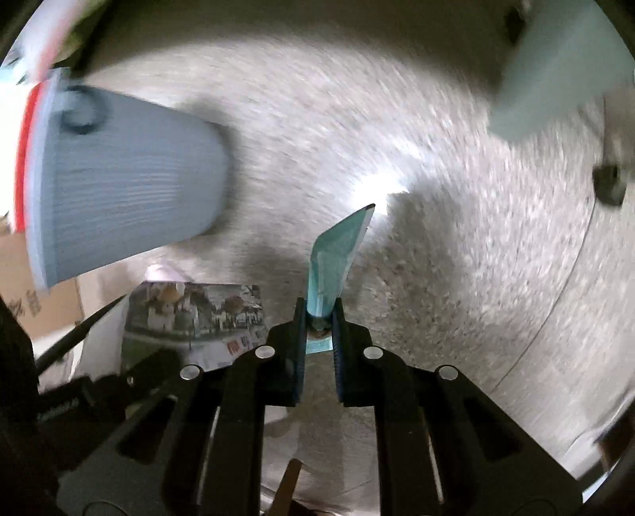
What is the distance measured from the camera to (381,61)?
17.2 cm

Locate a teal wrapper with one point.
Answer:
(337, 258)

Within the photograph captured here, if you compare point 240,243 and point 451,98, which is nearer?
point 451,98

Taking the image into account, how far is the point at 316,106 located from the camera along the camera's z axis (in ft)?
0.657

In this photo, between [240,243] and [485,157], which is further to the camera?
[240,243]

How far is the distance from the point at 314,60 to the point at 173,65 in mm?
255

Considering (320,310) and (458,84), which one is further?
(458,84)

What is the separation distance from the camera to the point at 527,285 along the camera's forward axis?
16.2 centimetres

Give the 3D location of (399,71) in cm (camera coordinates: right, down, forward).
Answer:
(7.2, -15.4, 16.9)

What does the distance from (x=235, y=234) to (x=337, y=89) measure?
0.180 metres

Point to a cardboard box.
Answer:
(24, 302)

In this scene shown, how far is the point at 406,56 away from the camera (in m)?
0.164

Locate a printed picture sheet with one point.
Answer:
[195, 314]

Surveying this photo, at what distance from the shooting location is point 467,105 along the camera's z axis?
15.6 cm

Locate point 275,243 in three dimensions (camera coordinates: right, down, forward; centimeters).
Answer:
(-4.3, -0.1, 24.0)

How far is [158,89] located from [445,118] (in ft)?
1.329

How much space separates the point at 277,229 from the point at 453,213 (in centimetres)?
16.2

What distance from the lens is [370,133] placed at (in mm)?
190

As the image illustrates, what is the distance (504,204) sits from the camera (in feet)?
0.531

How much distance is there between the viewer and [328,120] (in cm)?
19.9
